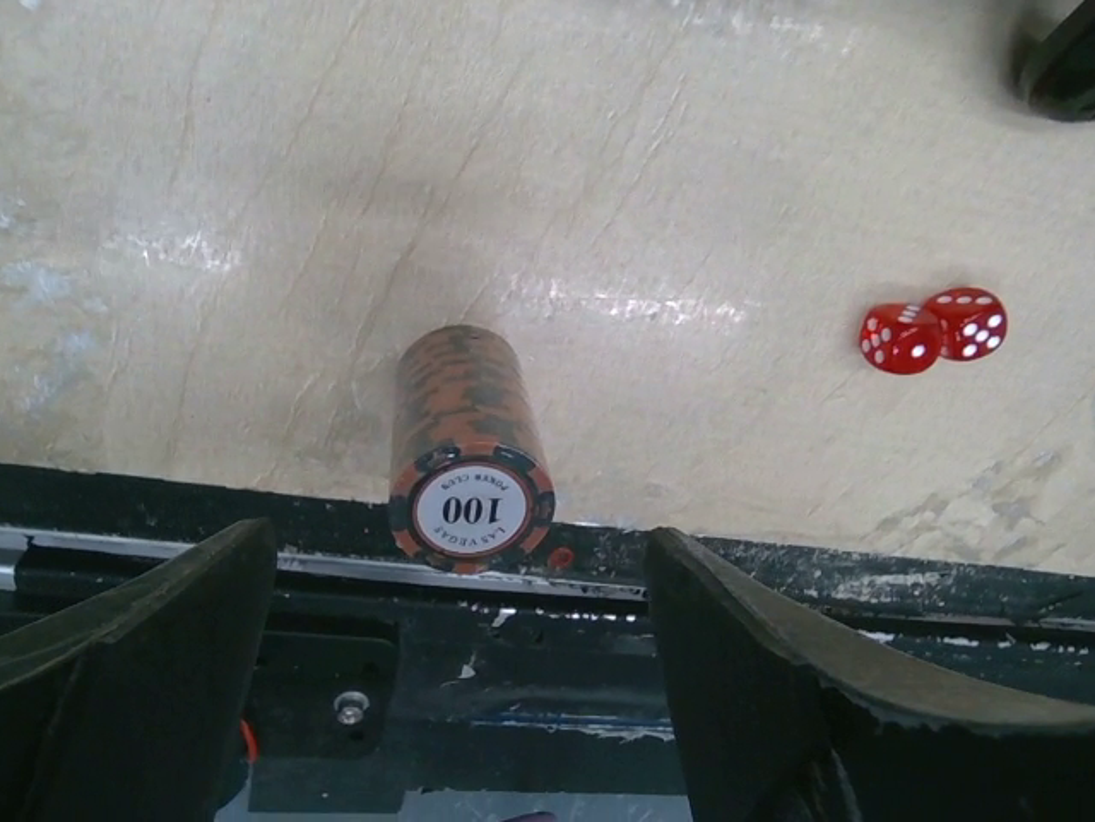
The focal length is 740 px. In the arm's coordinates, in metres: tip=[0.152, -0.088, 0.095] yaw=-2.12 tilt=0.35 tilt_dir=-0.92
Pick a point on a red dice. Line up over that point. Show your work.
Red dice: at (900, 334)
Going straight down, the gripper lands at: (448, 470)
Gap right in the image ≈ 0.143 m
Gap up in the image ≈ 0.007 m
Image right, in the arm's axes = (cos(yaw), sin(yaw)) = (cos(-2.12), sin(-2.12)) = (-0.522, -0.853)
Image up, in the arm's axes = (-sin(yaw), cos(yaw)) = (0.853, -0.522)
Move = gap right × image right + gap up × image up = 0.143 × (-0.522, -0.853) + 0.007 × (0.853, -0.522) = (-0.069, -0.126) m
Goal = tip + move = (0.152, -0.088) + (-0.069, -0.126) = (0.083, -0.214) m
Length of the move = √((-0.069)² + (-0.126)²) = 0.144 m
Already lined up (within 0.02 m)? 0.144 ≥ 0.02, so no
